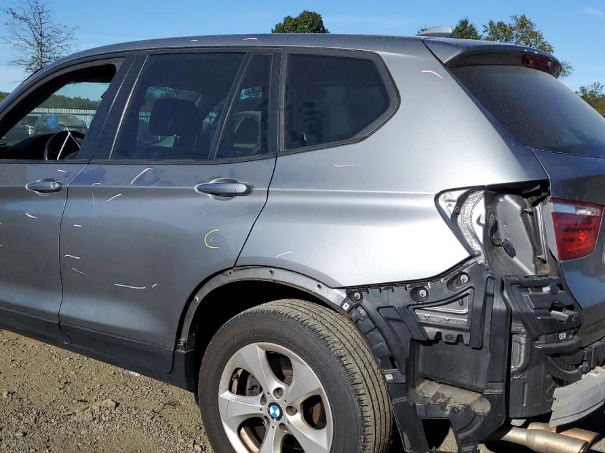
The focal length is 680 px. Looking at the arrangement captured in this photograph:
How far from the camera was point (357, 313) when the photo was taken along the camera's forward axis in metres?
2.40

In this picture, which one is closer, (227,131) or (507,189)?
(507,189)

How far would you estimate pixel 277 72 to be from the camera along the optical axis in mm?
2912

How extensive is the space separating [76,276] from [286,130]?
128cm

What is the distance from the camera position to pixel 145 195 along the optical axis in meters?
3.00

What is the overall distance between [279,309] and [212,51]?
131 cm

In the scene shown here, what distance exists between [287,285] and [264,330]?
195mm

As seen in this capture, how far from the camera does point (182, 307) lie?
2862mm

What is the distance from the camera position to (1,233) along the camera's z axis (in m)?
3.55

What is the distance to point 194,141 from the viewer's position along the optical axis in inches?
120

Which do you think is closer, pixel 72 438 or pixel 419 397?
pixel 419 397

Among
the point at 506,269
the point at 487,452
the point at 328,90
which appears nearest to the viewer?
the point at 506,269

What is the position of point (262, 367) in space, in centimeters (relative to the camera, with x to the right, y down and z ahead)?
(-16, 55, 264)

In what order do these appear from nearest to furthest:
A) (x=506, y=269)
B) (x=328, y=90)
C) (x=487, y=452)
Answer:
(x=506, y=269) < (x=328, y=90) < (x=487, y=452)

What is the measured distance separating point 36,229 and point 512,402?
237 cm

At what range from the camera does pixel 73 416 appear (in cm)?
339

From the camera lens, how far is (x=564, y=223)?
2432mm

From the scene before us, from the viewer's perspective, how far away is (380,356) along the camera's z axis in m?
2.38

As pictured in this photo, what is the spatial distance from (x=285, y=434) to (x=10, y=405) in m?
1.68

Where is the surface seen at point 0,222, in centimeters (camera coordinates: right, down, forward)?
(-163, -2, 356)

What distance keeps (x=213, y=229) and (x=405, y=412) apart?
1025 mm

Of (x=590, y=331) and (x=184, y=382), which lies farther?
(x=184, y=382)

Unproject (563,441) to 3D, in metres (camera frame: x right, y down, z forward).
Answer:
(0.92, 0.76, 2.46)
